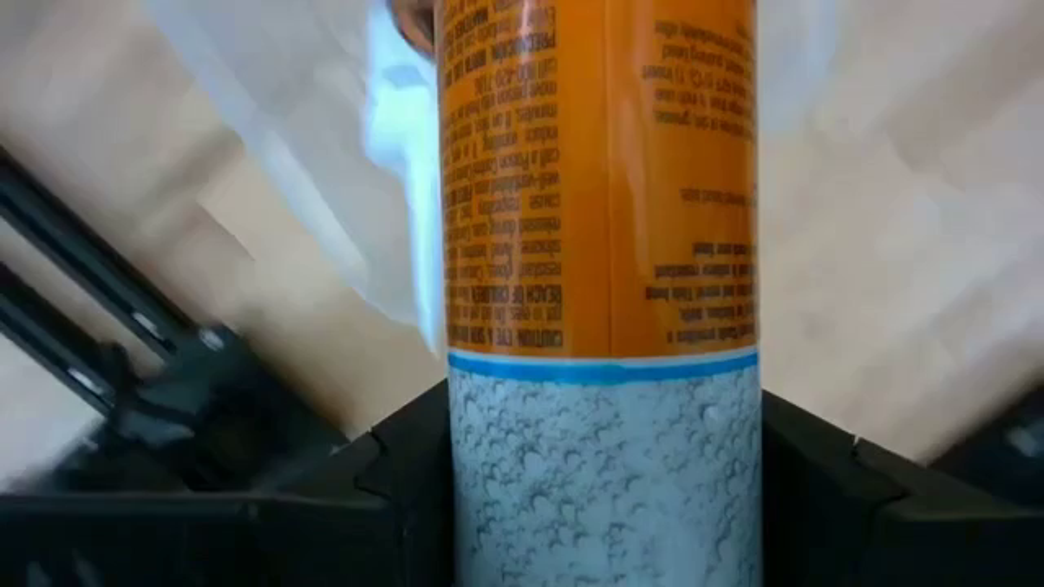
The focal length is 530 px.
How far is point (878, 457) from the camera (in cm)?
6.6
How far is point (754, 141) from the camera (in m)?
0.08
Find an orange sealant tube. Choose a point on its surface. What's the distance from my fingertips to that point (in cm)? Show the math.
Where the fingertips would meet: at (575, 392), depth ≈ 11.0 cm
Orange sealant tube: at (599, 105), depth ≈ 6.4 cm
Ahead = object depth − fingertip depth = 6.4 − 11.0 = -4.6 cm
Right of the fingertips ≈ -0.1 cm
Down from the fingertips ≈ -4.3 cm
Distance = √(ahead² + right² + down²) = √((-4.6)² + (-0.1)² + (-4.3)²) = 6.3 cm
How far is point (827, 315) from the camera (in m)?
0.38
